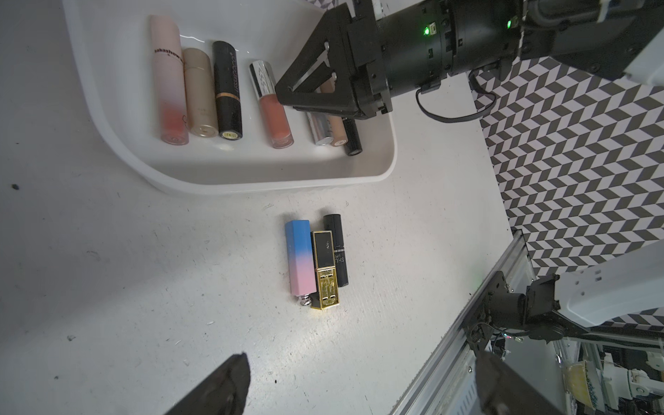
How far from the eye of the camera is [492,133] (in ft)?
2.047

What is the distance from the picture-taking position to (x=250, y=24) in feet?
0.810

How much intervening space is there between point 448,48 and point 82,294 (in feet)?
1.002

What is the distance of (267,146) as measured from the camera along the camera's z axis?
267mm

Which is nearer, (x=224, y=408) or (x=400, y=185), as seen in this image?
(x=224, y=408)

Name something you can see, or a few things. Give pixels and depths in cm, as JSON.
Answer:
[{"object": "peach lip gloss", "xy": [274, 110], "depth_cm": 26.1}]

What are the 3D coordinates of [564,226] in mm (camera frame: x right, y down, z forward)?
(595, 44, 559)

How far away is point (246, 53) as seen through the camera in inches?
10.69

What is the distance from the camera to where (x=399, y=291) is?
13.23 inches

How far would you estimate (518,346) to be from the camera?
49.1 centimetres

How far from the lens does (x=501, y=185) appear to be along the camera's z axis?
0.644 m

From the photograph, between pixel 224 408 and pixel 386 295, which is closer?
pixel 224 408

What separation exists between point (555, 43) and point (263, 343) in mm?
317

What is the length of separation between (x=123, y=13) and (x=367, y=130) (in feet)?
0.779

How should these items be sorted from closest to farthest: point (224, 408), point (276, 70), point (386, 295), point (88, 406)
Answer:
point (224, 408), point (88, 406), point (276, 70), point (386, 295)

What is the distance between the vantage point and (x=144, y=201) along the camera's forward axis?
200 millimetres

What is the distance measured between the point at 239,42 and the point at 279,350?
293 mm

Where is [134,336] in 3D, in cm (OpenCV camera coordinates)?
(-14.3, 8.8, 17.9)
